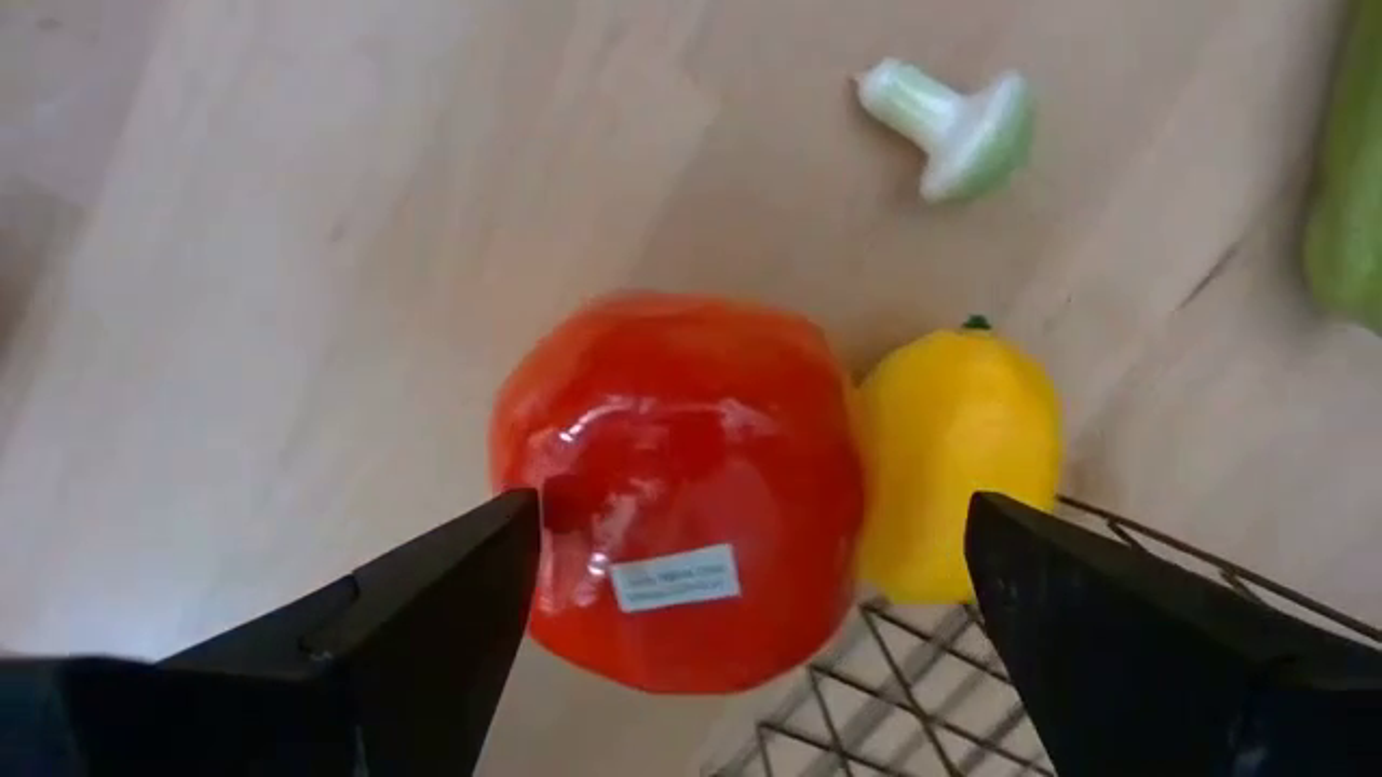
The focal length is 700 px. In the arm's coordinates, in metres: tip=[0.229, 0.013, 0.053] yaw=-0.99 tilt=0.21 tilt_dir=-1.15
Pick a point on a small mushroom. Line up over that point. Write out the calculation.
Small mushroom: at (972, 128)
Going straight down, the gripper lands at: (737, 471)
Gap right in the picture: about 0.060 m
Gap up in the picture: about 0.056 m
Picture right, in the arm's axes = (cos(yaw), sin(yaw)) = (cos(-0.99), sin(-0.99)) = (0.549, -0.836)
Picture up, in the arm's axes = (-sin(yaw), cos(yaw)) = (0.836, 0.549)
Move = gap right * picture right + gap up * picture up = 0.060 * (0.549, -0.836) + 0.056 * (0.836, 0.549) = (0.080, -0.019) m
New position = tip + move = (0.229, 0.013) + (0.080, -0.019) = (0.309, -0.006) m
Length of the move = sqrt(0.080^2 + (-0.019)^2) = 0.082 m
Lined up to begin with (within 0.02 m)? 0.082 >= 0.02, so no
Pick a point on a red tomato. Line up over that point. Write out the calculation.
Red tomato: at (670, 421)
Going straight down, the gripper lands at: (737, 471)
Gap right in the picture: about -0.011 m
Gap up in the picture: about 0.009 m
Picture right, in the arm's axes = (cos(yaw), sin(yaw)) = (cos(-0.99), sin(-0.99)) = (0.549, -0.836)
Picture up, in the arm's axes = (-sin(yaw), cos(yaw)) = (0.836, 0.549)
Move = gap right * picture right + gap up * picture up = -0.011 * (0.549, -0.836) + 0.009 * (0.836, 0.549) = (0.001, 0.014) m
New position = tip + move = (0.229, 0.013) + (0.001, 0.014) = (0.230, 0.027) m
Length of the move = sqrt(0.001^2 + 0.014^2) = 0.014 m
Lined up to begin with (within 0.02 m)? 0.014 < 0.02, so yes
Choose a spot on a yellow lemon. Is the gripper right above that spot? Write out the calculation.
Yellow lemon: at (957, 396)
Going straight down, the gripper lands at: (737, 471)
Gap right in the picture: about 0.057 m
Gap up in the picture: about 0.001 m
Picture right, in the arm's axes = (cos(yaw), sin(yaw)) = (cos(-0.99), sin(-0.99)) = (0.549, -0.836)
Picture up, in the arm's axes = (-sin(yaw), cos(yaw)) = (0.836, 0.549)
Move = gap right * picture right + gap up * picture up = 0.057 * (0.549, -0.836) + 0.001 * (0.836, 0.549) = (0.032, -0.047) m
New position = tip + move = (0.229, 0.013) + (0.032, -0.047) = (0.261, -0.034) m
Length of the move = sqrt(0.032^2 + (-0.047)^2) = 0.057 m
Lined up (within 0.02 m)? 0.057 >= 0.02, so no
